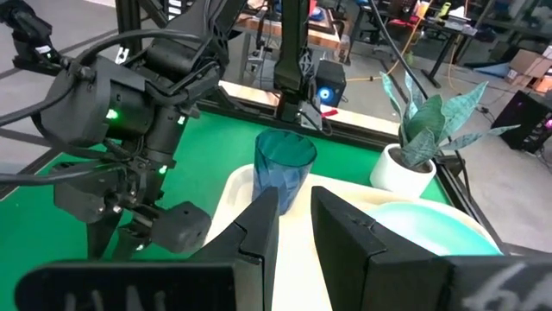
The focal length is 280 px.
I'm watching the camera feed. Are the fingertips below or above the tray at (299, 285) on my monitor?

The fingertips appear above the tray at (299, 285) in the photo.

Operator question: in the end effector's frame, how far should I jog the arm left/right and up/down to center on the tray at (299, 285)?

Shift 2.1cm right and 23.0cm down.

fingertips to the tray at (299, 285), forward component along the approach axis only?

18.4cm from the fingertips.

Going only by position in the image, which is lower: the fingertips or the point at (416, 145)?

In the image, the fingertips appear lower than the point at (416, 145).

